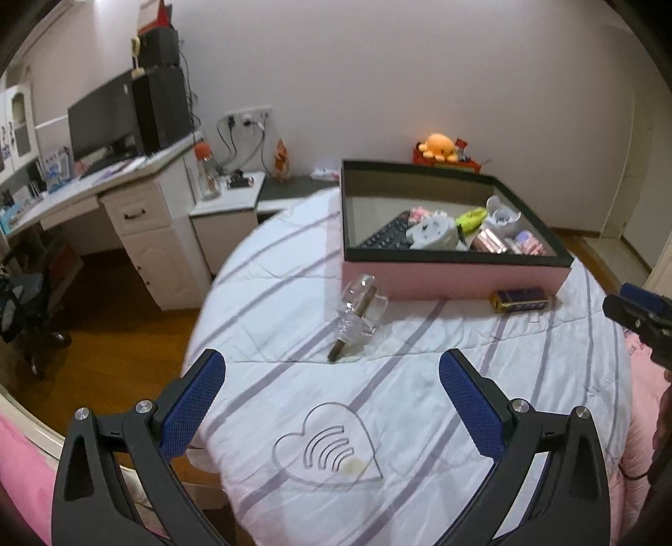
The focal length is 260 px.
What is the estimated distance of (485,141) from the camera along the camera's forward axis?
1187 mm

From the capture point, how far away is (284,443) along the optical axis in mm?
141

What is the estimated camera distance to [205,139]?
1.073m

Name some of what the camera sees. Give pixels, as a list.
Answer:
- clear bottle (357, 311)

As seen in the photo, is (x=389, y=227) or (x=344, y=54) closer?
(x=389, y=227)

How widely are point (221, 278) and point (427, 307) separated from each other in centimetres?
21.1

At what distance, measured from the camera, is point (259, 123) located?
1.057 metres

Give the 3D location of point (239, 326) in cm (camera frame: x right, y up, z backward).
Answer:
(-7.8, -4.4, -21.3)

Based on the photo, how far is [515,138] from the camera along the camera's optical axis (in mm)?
1155

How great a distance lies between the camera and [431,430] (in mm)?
144

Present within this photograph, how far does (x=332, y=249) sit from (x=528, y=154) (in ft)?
5.958

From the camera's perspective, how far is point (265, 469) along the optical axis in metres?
0.126

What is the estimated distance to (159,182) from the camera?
709 mm

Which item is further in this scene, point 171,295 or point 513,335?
point 171,295

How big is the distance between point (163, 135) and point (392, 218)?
38.40 inches

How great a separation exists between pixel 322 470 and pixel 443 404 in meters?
0.096

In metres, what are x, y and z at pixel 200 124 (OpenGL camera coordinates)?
(-0.643, 0.757, -1.015)

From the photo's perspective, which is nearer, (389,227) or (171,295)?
(389,227)
